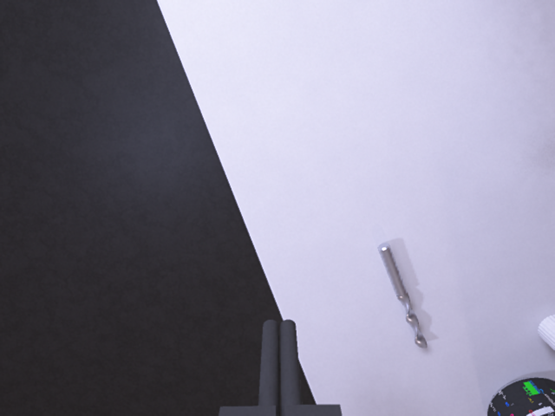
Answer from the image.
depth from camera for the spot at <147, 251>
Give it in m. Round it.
1.26 m

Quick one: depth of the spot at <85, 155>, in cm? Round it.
115 cm

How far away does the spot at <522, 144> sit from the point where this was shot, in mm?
230 mm

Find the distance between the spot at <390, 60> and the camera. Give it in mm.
213 mm

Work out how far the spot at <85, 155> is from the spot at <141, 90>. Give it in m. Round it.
0.29 m

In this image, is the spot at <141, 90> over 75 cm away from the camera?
yes

